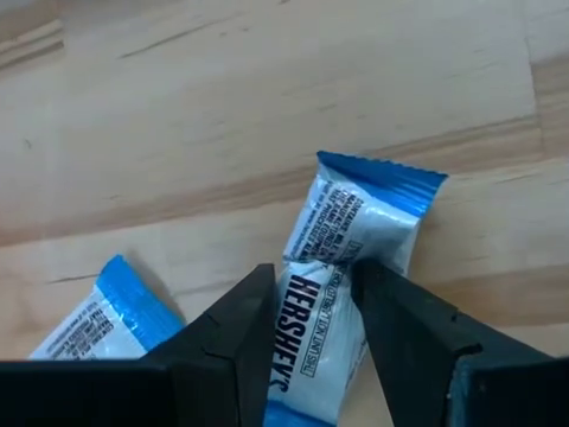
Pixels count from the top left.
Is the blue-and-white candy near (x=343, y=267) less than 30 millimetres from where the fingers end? yes
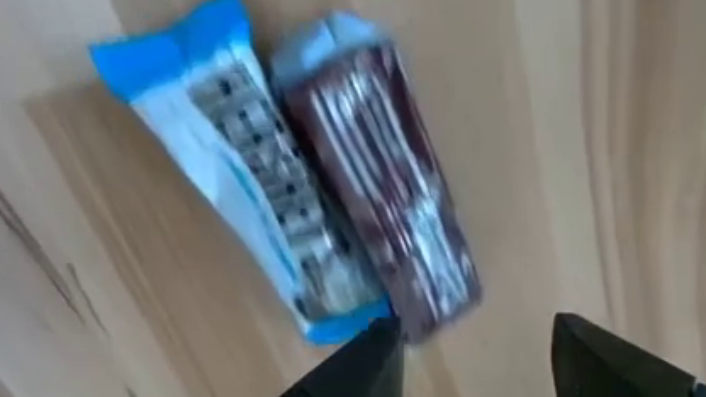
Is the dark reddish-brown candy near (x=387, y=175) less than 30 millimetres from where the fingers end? no
